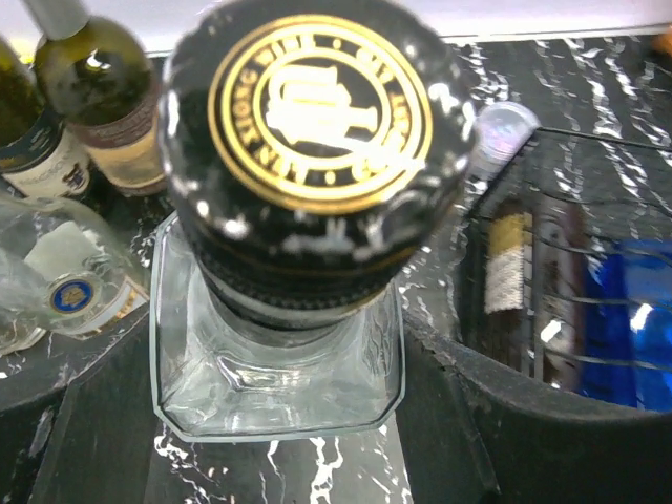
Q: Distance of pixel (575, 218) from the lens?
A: Seen from the camera, pixel (575, 218) lies at a depth of 39.8 cm.
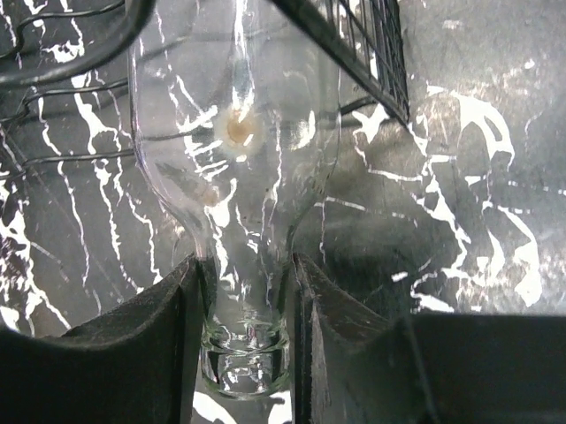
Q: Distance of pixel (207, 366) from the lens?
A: Seen from the camera, pixel (207, 366) lies at a depth of 12.6 cm.
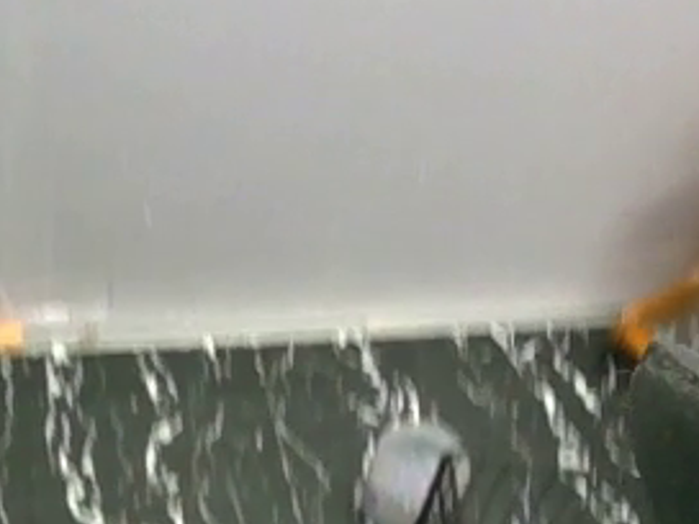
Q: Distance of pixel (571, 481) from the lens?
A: Seen from the camera, pixel (571, 481) lies at a depth of 77.7 cm.
